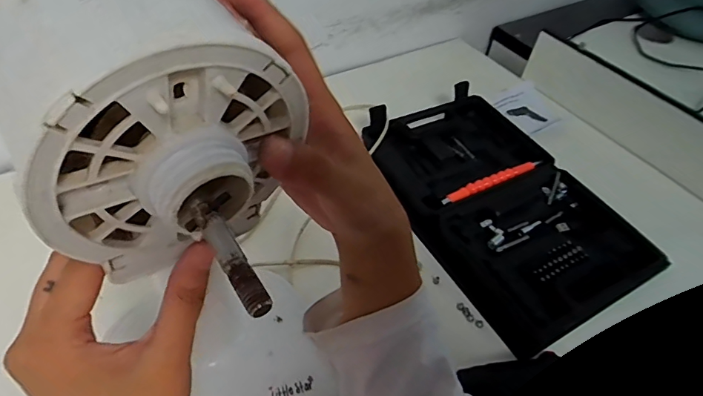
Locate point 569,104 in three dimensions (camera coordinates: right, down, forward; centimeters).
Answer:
(35.5, -15.3, 74.7)

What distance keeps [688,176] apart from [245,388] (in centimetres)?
65.2

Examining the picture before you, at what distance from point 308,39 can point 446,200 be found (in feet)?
1.080

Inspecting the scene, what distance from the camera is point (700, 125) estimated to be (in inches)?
24.12

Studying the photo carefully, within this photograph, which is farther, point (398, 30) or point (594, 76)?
point (398, 30)

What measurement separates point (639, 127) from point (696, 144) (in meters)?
0.074

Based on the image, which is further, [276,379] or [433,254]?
[433,254]

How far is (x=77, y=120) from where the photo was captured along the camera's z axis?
0.428 feet

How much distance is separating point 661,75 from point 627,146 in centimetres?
29.6

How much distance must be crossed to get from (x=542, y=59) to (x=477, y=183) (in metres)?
0.318

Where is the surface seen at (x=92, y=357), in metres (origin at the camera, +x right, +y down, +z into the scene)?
(-0.107, 0.066, 0.189)

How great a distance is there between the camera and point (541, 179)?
0.584 meters

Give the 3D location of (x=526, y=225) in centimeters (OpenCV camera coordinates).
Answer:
(21.1, 3.3, 55.0)

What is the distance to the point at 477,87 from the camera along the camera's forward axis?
75.6cm

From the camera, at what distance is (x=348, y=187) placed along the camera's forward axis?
21.7 centimetres

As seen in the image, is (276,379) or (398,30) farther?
(398,30)

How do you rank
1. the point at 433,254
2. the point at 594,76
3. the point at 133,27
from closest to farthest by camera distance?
the point at 133,27 → the point at 433,254 → the point at 594,76

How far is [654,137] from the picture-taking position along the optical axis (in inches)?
26.11

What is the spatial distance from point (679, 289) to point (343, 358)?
3.959 ft

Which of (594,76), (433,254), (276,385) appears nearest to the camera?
(276,385)

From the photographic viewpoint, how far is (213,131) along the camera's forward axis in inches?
6.35

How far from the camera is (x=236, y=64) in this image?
5.93 inches

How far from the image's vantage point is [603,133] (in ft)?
2.365
